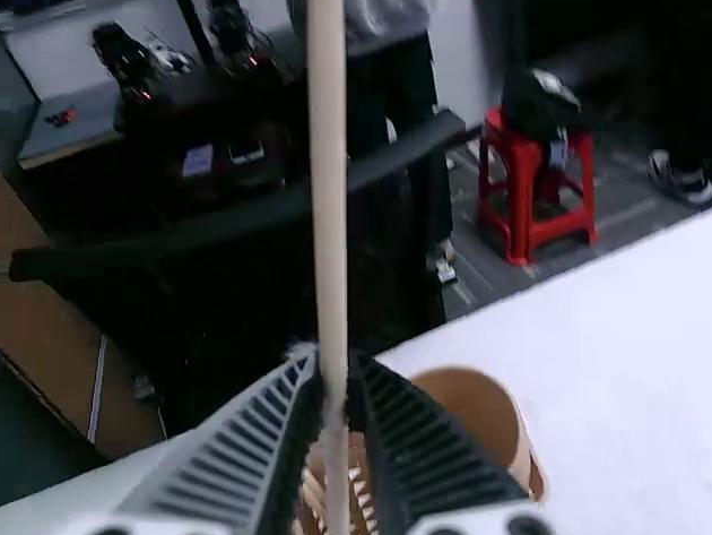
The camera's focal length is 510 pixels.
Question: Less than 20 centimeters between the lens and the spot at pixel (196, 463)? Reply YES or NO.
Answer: YES

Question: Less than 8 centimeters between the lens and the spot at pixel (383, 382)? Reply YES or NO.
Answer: NO

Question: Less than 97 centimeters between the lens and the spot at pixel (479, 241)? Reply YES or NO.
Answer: NO

